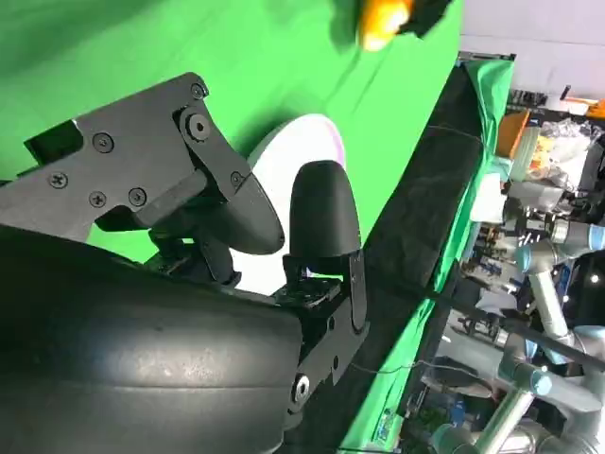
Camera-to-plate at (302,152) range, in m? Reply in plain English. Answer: Looks like 0.359 meters.
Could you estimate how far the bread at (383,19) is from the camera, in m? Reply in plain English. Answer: Roughly 0.355 meters.
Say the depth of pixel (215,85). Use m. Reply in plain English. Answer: 0.251 meters or so.
